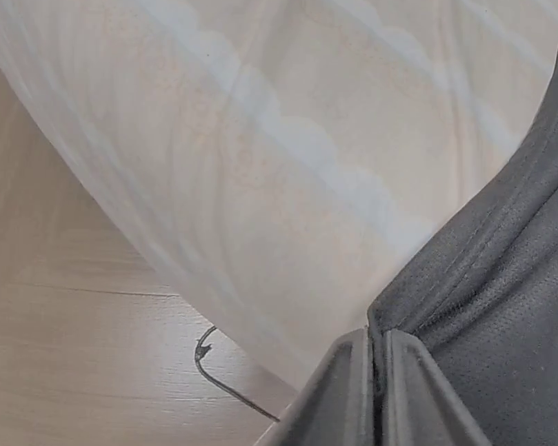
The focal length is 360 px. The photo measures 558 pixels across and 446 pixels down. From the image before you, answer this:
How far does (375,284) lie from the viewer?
0.121m

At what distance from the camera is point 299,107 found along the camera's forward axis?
13.2cm

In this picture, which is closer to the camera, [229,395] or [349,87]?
[349,87]

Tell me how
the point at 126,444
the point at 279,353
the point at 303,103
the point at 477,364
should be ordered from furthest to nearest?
the point at 126,444, the point at 279,353, the point at 303,103, the point at 477,364

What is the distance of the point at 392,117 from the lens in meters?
0.134

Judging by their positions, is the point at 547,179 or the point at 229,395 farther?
the point at 229,395

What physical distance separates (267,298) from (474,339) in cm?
7.6

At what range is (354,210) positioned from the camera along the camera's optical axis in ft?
0.409

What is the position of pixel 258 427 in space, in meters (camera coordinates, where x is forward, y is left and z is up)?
(0.473, 0.037, -0.276)

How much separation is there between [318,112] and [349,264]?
0.191 ft

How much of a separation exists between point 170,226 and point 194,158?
0.037 m

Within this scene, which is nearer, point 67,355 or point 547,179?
point 547,179

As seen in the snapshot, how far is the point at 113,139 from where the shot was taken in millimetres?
154

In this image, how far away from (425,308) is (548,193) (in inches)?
3.09

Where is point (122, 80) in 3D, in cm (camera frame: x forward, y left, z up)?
(14.2, 6.8, 5.6)

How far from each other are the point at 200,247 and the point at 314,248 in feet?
0.160

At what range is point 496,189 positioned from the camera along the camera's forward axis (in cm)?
12.4

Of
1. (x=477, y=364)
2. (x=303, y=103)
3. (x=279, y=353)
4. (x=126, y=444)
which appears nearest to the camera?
(x=477, y=364)

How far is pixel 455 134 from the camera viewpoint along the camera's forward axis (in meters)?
0.134

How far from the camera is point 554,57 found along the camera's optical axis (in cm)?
15.9

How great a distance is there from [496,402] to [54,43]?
245 millimetres

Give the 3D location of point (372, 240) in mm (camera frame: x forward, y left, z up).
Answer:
(123, -32, -7)

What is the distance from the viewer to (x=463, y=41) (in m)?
0.152
